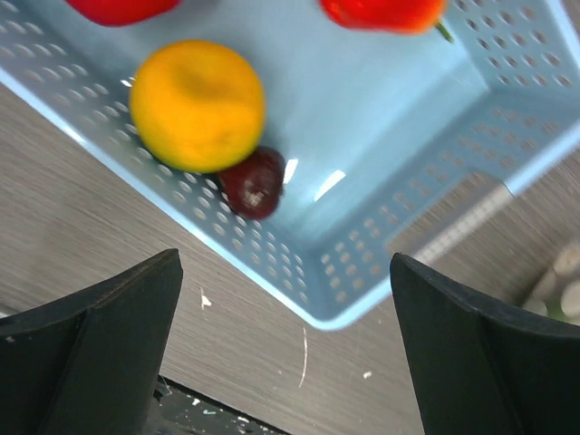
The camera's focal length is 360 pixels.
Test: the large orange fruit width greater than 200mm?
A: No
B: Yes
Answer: A
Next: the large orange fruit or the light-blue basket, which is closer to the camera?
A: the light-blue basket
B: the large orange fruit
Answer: B
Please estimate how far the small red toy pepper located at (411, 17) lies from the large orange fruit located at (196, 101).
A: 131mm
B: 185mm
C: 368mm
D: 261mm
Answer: A
